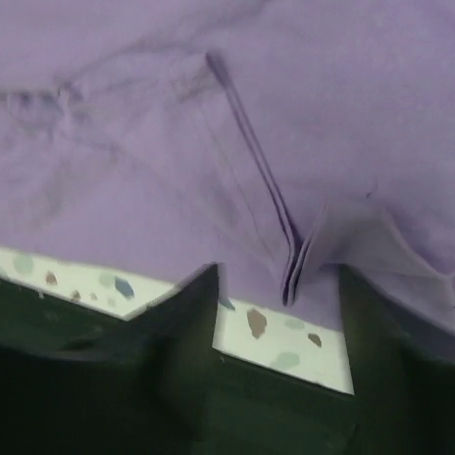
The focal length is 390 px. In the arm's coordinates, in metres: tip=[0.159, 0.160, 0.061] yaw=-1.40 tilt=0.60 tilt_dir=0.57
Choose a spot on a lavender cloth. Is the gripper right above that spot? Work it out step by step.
Lavender cloth: pixel (279, 131)
Where the gripper would land: (301, 235)
Error right in the image ≈ -0.012 m
Error up in the image ≈ 0.049 m
Image right, in the arm's axes = (cos(yaw), sin(yaw)) = (cos(-1.40), sin(-1.40)) = (0.170, -0.985)
Image up, in the arm's axes = (-sin(yaw), cos(yaw)) = (0.985, 0.170)
Move = error right * image right + error up * image up = -0.012 * (0.170, -0.985) + 0.049 * (0.985, 0.170) = (0.046, 0.020) m
Target = tip + move = (0.159, 0.160) + (0.046, 0.020) = (0.205, 0.180) m
Distance to move = sqrt(0.046^2 + 0.020^2) = 0.050 m
Lined up (within 0.02 m)? 0.050 >= 0.02, so no
